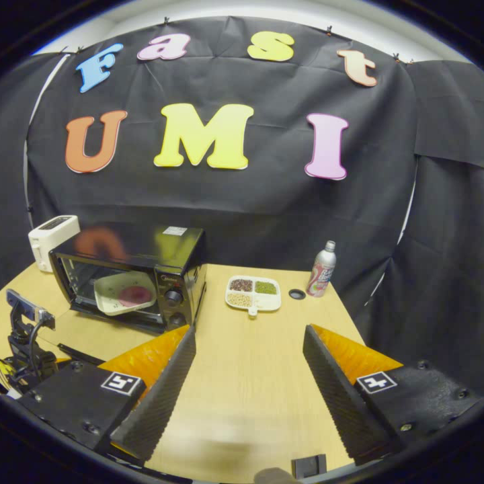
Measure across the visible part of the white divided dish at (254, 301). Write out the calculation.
Physical span ≈ 15.9 cm
Opposite edges: (225, 293), (280, 299)
Span in pixels = sqrt((280 - 225)^2 + (299 - 293)^2) = 55 px
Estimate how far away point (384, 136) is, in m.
0.610
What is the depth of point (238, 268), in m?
0.765
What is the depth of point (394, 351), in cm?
64.2
